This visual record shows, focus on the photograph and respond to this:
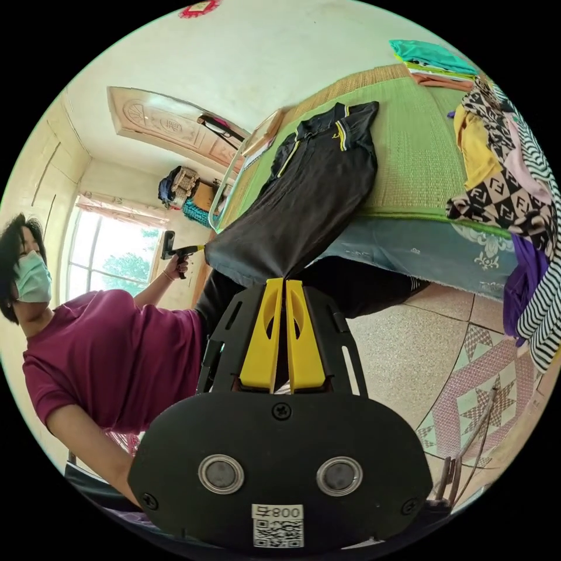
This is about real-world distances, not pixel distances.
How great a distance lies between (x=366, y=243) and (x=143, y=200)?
3.163 meters

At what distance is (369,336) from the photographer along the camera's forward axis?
0.645 m

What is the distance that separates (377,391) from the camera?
1.786 feet

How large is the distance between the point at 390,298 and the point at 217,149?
2077 mm

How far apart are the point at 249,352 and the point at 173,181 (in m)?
2.449

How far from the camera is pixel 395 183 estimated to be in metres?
0.221

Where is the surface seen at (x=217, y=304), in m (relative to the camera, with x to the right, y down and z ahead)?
(-0.200, 0.062, 0.505)

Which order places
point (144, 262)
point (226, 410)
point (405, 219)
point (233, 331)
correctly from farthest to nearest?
1. point (144, 262)
2. point (405, 219)
3. point (233, 331)
4. point (226, 410)

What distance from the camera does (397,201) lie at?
215mm

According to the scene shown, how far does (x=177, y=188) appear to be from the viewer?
5.422 ft

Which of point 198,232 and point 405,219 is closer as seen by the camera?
point 405,219

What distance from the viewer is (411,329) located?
507 millimetres

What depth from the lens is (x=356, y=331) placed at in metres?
0.700

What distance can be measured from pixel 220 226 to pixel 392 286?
1002mm

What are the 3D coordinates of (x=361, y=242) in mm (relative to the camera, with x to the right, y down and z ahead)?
(188, -96, 338)

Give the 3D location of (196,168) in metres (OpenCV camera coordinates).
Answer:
(-1.119, -1.576, 1.707)

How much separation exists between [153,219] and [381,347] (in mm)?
3202

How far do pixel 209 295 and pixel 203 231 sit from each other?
103.91 inches

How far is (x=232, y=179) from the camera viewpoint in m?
1.897

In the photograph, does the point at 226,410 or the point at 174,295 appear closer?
the point at 226,410

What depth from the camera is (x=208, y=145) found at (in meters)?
1.289

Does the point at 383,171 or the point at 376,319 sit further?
the point at 376,319

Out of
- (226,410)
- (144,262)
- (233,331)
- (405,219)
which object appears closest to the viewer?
(226,410)
